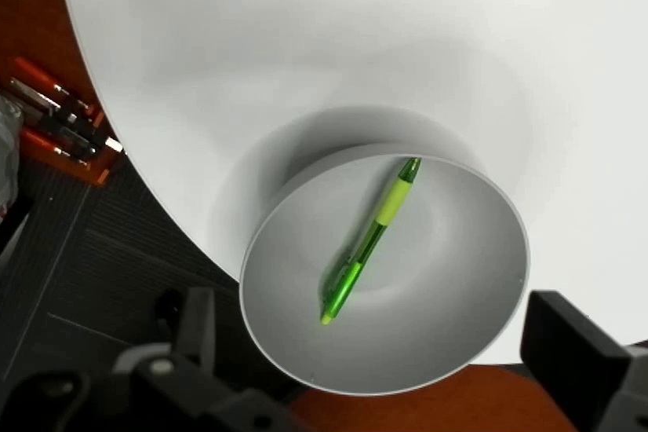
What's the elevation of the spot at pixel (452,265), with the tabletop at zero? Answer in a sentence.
Measured up from the tabletop, the spot at pixel (452,265) is at 2.5 cm.
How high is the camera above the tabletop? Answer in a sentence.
The camera is 34.2 cm above the tabletop.
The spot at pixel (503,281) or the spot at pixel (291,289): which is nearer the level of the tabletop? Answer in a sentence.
The one that's lower is the spot at pixel (291,289).
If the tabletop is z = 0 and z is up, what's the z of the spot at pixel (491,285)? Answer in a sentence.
Relative to the tabletop, the height of the spot at pixel (491,285) is 5.3 cm.
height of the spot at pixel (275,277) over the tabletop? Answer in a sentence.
Relative to the tabletop, the height of the spot at pixel (275,277) is 2.8 cm.
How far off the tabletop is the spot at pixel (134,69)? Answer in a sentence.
Relative to the tabletop, the height of the spot at pixel (134,69) is 0.0 cm.
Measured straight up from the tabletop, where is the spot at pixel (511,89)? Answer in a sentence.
Measured up from the tabletop, the spot at pixel (511,89) is at 0.0 cm.
